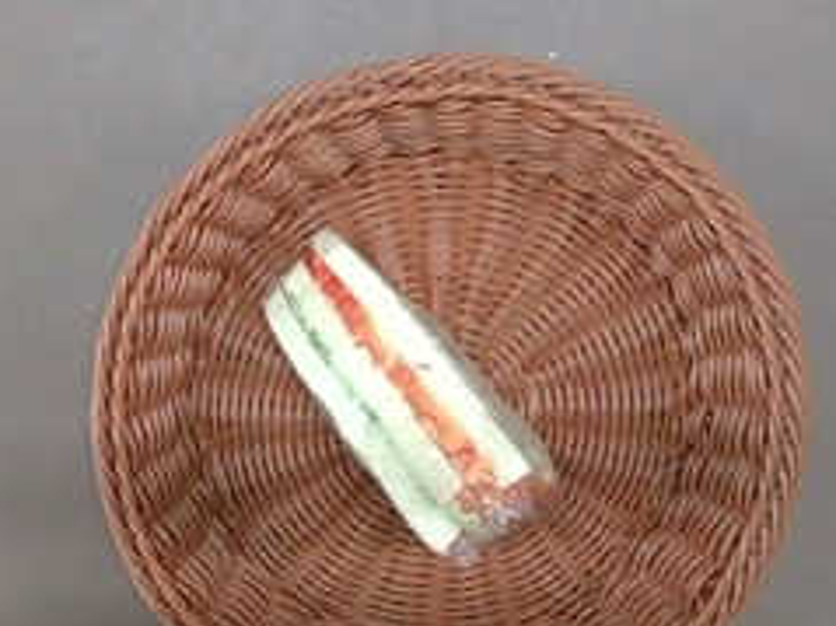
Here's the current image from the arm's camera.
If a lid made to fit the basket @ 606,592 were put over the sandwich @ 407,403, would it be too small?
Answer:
No.
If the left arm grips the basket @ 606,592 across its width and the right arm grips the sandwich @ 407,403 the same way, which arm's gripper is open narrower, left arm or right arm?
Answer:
Right arm.
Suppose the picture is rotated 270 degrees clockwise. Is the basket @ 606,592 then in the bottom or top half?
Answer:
Top.
